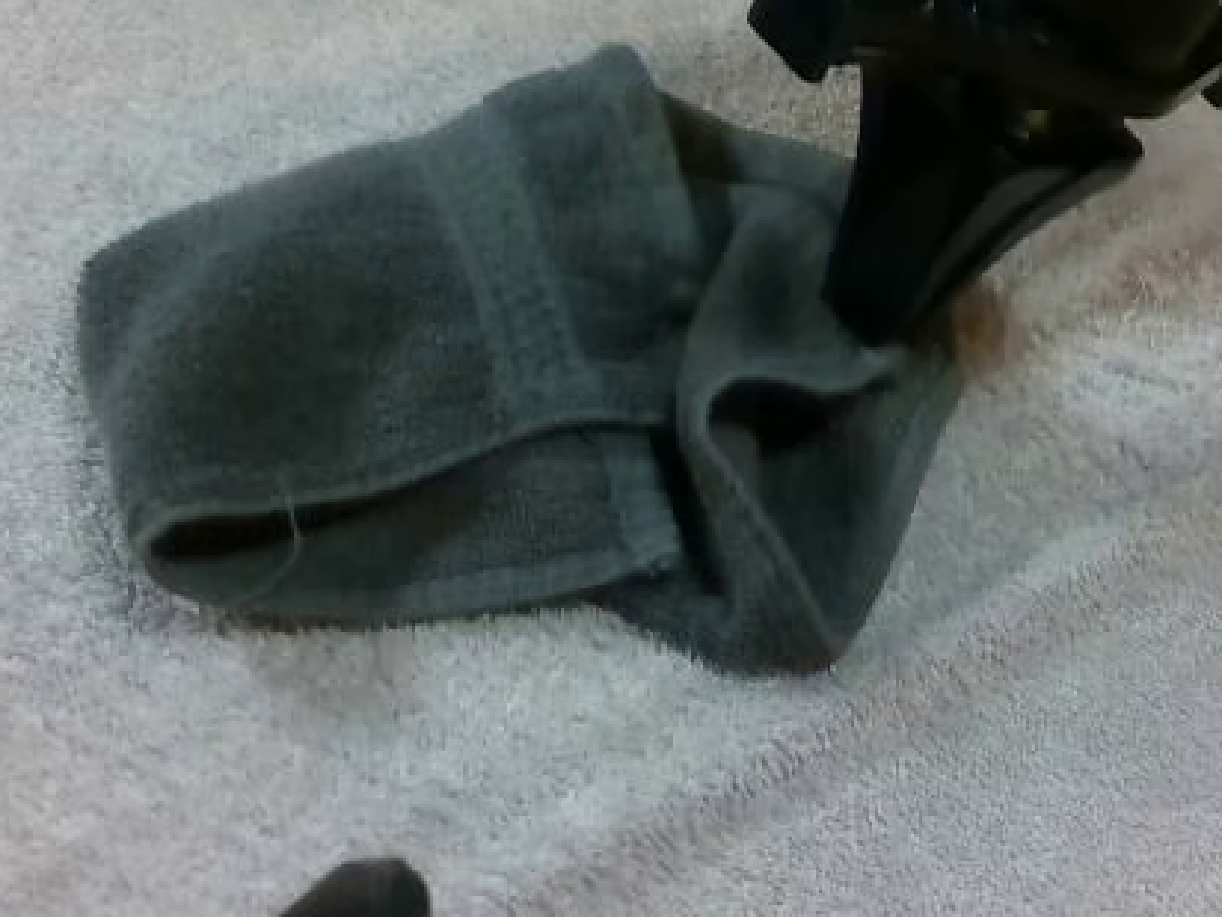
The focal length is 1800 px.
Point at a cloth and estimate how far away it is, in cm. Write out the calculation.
Position in the image: (514, 357)
Endpoints: (80, 294), (953, 386)
Apparent span = sqrt((953 - 80)^2 + (386 - 294)^2) = 878 px
Real span: about 20.2 cm
Depth = focal length * real span / apparent span = 1800 * 20.2 / 878 = 41.4 cm
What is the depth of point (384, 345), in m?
0.39
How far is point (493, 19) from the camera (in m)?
0.51
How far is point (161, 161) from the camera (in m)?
0.45
